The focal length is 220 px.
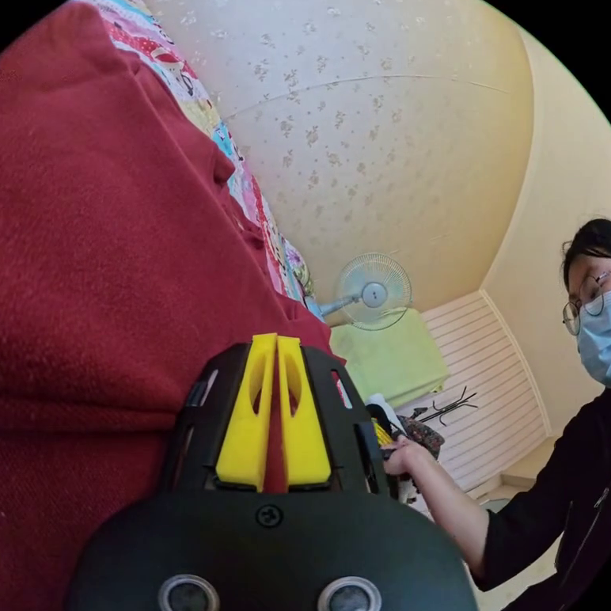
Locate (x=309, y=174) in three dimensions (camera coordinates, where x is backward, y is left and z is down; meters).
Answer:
(-1.242, -0.038, -0.790)

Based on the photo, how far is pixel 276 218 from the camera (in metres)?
1.404

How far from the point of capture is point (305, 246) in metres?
1.647

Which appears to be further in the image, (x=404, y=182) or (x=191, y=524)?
(x=404, y=182)

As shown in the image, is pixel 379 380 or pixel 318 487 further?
pixel 379 380

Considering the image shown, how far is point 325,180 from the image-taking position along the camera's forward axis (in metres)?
1.295

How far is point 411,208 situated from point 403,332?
1.469 meters

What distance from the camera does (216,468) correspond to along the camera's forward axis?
0.053 m

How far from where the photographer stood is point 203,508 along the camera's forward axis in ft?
0.118

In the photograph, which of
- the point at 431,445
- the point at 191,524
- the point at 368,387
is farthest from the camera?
the point at 368,387

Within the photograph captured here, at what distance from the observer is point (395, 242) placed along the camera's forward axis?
1839 mm

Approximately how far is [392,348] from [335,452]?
2.603 meters

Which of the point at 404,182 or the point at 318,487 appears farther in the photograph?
the point at 404,182

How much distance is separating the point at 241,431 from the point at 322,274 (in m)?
1.874

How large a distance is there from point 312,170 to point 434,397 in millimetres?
2684

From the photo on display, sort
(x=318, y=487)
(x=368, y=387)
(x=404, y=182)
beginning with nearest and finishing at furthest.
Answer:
(x=318, y=487)
(x=404, y=182)
(x=368, y=387)

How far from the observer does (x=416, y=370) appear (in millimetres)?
2281

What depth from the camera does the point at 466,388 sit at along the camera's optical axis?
2.360 m

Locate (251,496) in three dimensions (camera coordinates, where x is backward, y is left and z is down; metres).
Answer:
(-0.041, 0.013, 0.048)

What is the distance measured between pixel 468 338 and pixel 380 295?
2368 mm

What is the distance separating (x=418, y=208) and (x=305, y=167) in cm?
97.6

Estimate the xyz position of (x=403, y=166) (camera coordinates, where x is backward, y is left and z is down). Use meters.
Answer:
(-1.314, -0.675, -0.958)

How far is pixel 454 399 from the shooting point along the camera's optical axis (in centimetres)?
230.4
